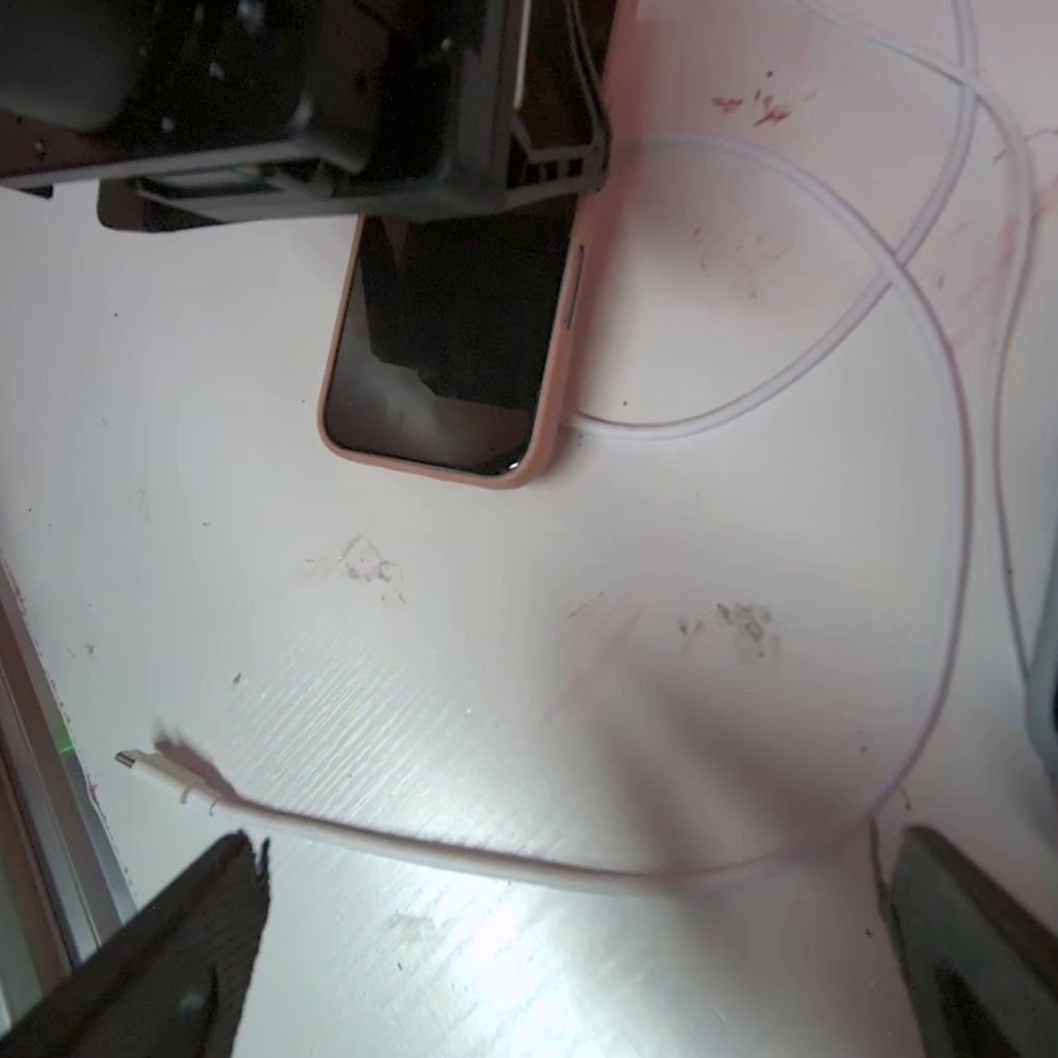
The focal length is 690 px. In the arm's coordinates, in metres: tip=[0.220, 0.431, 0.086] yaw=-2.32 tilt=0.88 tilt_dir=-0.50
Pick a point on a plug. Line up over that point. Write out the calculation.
Plug: at (148, 766)
Going straight down, the gripper lands at: (658, 837)
Offset right in the image ≈ -0.150 m
Offset up in the image ≈ 0.014 m
Image right, in the arm's axes = (cos(yaw), sin(yaw)) = (cos(-2.32), sin(-2.32)) = (-0.681, -0.732)
Image up, in the arm's axes = (-sin(yaw), cos(yaw)) = (0.732, -0.681)
Move = offset right × image right + offset up × image up = -0.150 × (-0.681, -0.732) + 0.014 × (0.732, -0.681) = (0.112, 0.100) m
Target = tip + move = (0.220, 0.431) + (0.112, 0.100) = (0.332, 0.531) m
Length of the move = √(0.112² + 0.100²) = 0.150 m
Already lined up (within 0.02 m)? 0.150 ≥ 0.02, so no
